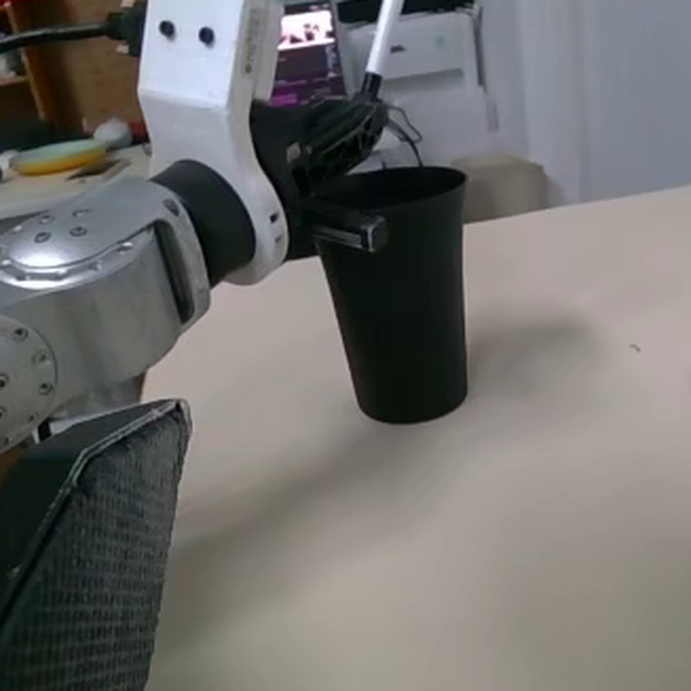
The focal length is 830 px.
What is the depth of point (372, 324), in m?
0.385
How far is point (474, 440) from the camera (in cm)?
38.8
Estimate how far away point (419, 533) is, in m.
0.329
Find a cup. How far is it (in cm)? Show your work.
Pixel: (398, 294)
Edges: (332, 295), (461, 295)
Span in the image = 461 - 332 = 129 px
Real span ≈ 6.1 cm
Depth = focal length * real span / span in the image = 830 * 6.1 / 129 = 39.2 cm
